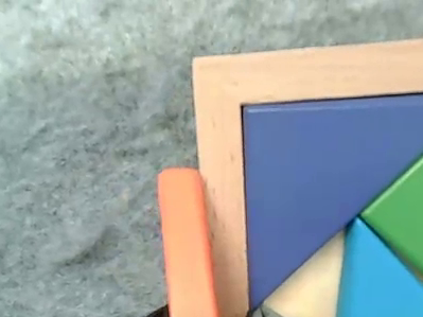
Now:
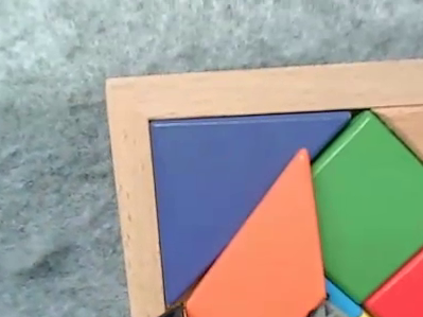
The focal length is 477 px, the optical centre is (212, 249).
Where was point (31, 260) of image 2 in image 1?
[66, 245]
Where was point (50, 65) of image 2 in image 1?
[82, 25]
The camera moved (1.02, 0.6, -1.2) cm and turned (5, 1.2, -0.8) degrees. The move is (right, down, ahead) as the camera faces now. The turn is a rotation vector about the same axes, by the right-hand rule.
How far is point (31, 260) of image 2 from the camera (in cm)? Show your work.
Match in image 1: (66, 245)
Lens distortion: small
Without the rotation = (66, 245) rotated by (-5, -1.2, 0.8) degrees = (54, 285)
Shift in y = 285 − 260 = 25 px
Pixels from centre = 285 − 249 = 36 px
Depth = (focal length × move down − pixels from centre × move ahead) ÷ shift = (477 × 0.6 − 36 × (-1.2)) ÷ 25 = (286.2 − (-43.2)) ÷ 25 = 329.4 ÷ 25 = 13.2 cm
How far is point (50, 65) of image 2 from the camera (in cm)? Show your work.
Match in image 1: (82, 25)
Lens distortion: small
Without the rotation = (82, 25) rotated by (-5, -1.2, 0.8) degrees = (79, 71)
Shift in x = 79 − 50 = 29 px
Pixels from centre = 79 − 212 = -133 px
Depth = (focal length × move right − pixels from centre × move ahead) ÷ shift = (477 × 1.02 − (-133) × (-1.2)) ÷ 29 = (486.54 − 159.6) ÷ 29 = 326.94 ÷ 29 = 11.3 cm
